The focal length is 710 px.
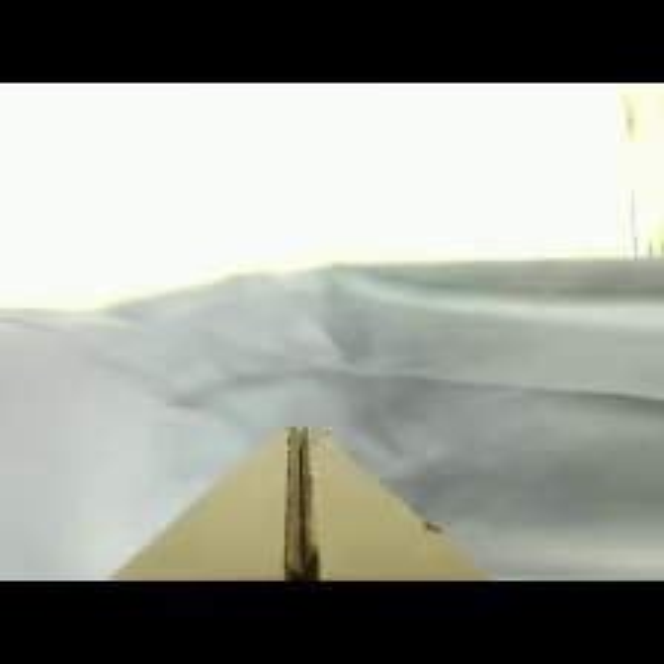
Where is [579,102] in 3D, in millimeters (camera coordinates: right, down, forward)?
(201, -180, 529)

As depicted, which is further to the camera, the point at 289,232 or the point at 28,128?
the point at 289,232

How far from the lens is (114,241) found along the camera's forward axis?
0.889ft

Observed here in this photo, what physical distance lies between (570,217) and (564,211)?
1.3cm

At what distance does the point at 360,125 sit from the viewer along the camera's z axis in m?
0.358

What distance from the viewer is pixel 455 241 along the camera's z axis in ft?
1.455

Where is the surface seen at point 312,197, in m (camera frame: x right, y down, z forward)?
(0.002, -0.071, 0.345)

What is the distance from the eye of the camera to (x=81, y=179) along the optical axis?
0.841 ft

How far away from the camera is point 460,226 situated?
0.446 m

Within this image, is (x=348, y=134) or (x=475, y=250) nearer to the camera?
(x=348, y=134)

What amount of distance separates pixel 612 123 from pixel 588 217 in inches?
3.23

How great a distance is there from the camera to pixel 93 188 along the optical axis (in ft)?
0.854

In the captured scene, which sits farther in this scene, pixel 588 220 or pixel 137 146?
pixel 588 220

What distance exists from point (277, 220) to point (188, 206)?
0.169 feet

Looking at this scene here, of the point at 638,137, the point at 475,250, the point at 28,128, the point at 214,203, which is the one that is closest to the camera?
the point at 28,128

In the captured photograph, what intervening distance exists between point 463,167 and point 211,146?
0.648 feet

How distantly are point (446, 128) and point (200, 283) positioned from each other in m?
0.195

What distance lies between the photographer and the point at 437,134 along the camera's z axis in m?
0.410

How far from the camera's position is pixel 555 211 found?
0.537 m

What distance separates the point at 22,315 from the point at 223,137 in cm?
11.2

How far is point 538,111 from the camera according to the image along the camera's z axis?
0.494m

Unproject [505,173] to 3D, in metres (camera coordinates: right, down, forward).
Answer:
(0.131, -0.114, 0.475)

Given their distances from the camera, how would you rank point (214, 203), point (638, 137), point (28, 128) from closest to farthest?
point (28, 128) < point (214, 203) < point (638, 137)
